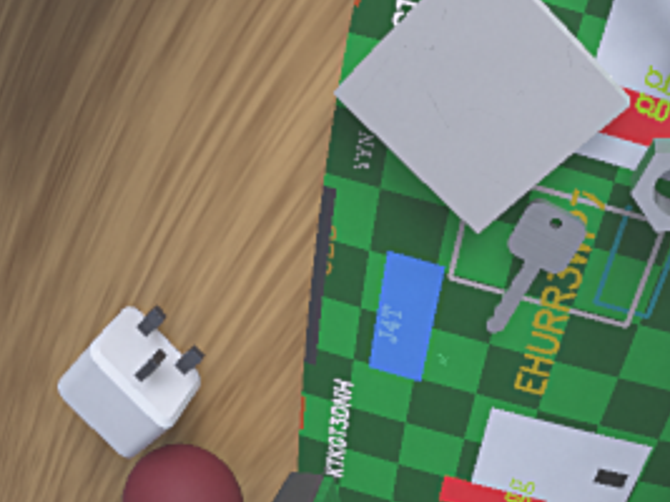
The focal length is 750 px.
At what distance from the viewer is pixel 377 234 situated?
0.26 m

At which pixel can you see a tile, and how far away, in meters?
[483,89], 0.214 meters

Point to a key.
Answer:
(538, 252)

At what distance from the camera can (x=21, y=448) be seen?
0.40m

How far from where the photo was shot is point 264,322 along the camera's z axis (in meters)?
0.30

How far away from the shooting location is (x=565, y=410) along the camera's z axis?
268mm

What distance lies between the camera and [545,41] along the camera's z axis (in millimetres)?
201
